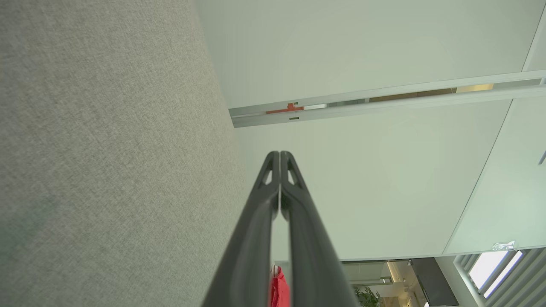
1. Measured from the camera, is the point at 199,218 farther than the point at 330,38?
no
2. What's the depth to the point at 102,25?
159 mm
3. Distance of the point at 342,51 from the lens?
627 mm
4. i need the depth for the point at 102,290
143 mm
